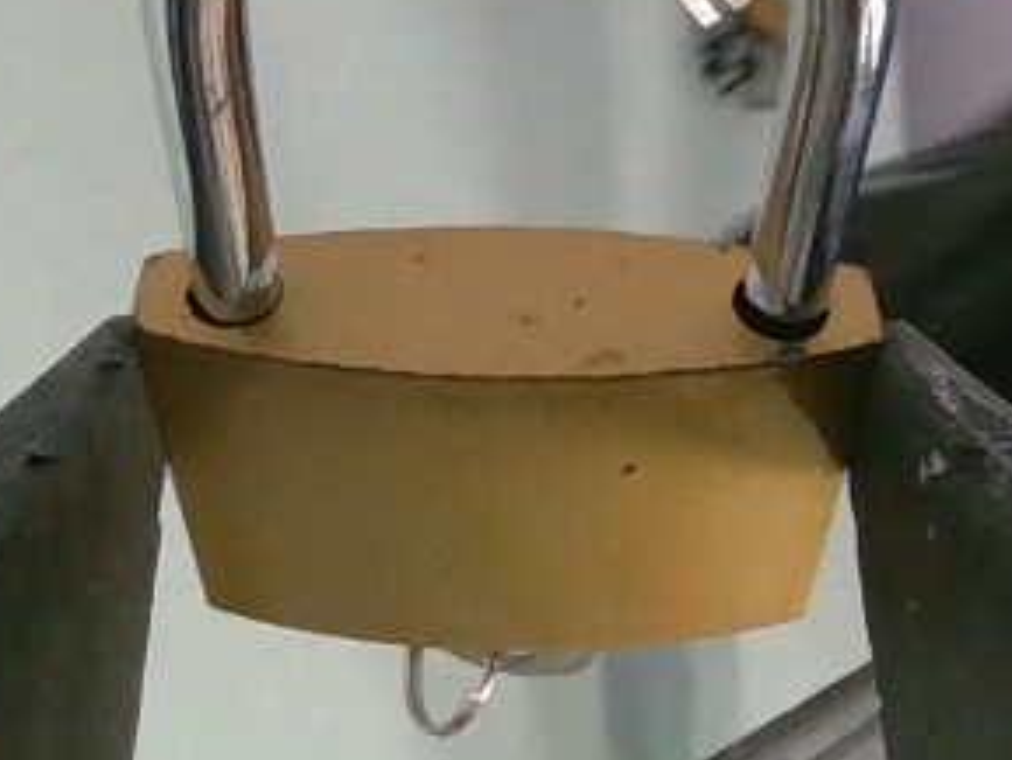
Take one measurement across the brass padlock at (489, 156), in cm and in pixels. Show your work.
Physical span ~ 5.4 cm
Edge pixels: (175, 145), (861, 170)
Span in pixels = sqrt((861 - 175)**2 + (170 - 145)**2) = 686 px
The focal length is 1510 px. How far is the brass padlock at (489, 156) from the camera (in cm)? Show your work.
Depth = focal length * physical span / span in pixels = 1510 * 5.4 / 686 = 11.9 cm
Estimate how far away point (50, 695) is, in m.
0.097
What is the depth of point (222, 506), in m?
0.133
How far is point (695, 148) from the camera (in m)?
0.628
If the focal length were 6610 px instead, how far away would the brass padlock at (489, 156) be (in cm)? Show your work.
Depth = focal length * physical span / span in pixels = 6610 * 5.4 / 686 = 52.0 cm
